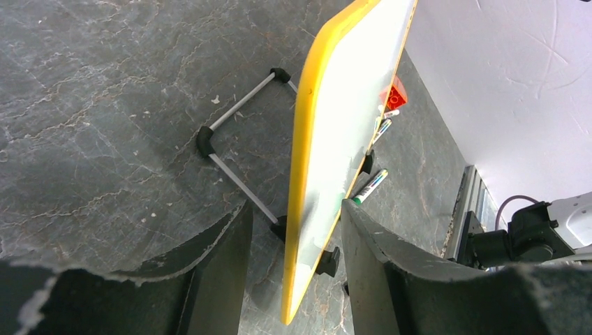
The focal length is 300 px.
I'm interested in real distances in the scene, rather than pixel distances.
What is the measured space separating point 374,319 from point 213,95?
0.792 ft

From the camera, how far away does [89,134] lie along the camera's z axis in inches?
7.59

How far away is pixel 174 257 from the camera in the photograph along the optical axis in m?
0.08

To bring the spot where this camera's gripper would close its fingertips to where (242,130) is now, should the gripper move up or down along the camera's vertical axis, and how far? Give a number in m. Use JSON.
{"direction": "up", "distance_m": 0.054}

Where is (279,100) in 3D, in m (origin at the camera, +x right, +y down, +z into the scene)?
(-0.024, -0.075, 0.334)

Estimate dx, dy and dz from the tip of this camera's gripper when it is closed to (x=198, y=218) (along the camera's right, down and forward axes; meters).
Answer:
(-0.074, 0.019, 0.075)

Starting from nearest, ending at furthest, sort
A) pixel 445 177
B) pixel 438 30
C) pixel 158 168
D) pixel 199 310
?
pixel 199 310 < pixel 158 168 < pixel 445 177 < pixel 438 30

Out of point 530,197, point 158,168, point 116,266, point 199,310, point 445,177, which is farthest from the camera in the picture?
point 530,197

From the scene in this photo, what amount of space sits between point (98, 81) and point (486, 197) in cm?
85.4

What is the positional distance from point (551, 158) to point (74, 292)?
0.91 metres

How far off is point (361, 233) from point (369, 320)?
26mm

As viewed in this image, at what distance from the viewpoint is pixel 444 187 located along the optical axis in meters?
0.59

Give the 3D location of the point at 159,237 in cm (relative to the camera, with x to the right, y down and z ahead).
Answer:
(-9.5, 4.6, 20.1)

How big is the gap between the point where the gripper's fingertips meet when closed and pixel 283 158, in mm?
162

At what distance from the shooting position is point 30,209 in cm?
16.1

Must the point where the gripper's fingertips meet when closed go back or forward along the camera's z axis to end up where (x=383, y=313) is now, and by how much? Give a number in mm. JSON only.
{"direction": "back", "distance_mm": 78}

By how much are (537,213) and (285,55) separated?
1.568 ft

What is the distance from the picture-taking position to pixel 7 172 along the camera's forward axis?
160mm

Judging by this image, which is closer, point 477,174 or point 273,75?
point 273,75

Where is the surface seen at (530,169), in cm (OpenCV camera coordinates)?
(56.6, 0.2, 73.8)

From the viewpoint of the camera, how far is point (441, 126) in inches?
28.35

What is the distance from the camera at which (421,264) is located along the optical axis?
0.238ft

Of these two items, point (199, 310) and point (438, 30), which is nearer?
point (199, 310)

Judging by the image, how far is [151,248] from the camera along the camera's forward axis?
0.642 feet

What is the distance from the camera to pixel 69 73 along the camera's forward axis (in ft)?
0.64

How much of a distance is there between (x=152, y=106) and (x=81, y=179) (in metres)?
0.07

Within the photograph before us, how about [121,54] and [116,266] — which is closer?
[116,266]
